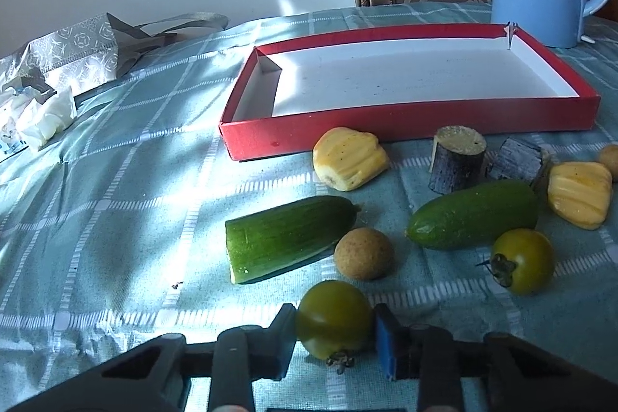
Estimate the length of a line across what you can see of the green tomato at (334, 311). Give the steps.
Physical size ~ 3.2 cm
Edges: (334, 280), (334, 358)
Apparent size = 358 - 280 = 78 px
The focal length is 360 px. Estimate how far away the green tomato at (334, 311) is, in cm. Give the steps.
Distance = focal length * physical size / apparent size = 360 * 3.2 / 78 = 14.8 cm
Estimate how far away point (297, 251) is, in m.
0.184
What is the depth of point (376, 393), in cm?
14.1
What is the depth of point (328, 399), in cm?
14.2
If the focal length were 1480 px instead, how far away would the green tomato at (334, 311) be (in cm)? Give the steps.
Distance = focal length * physical size / apparent size = 1480 * 3.2 / 78 = 60.7 cm
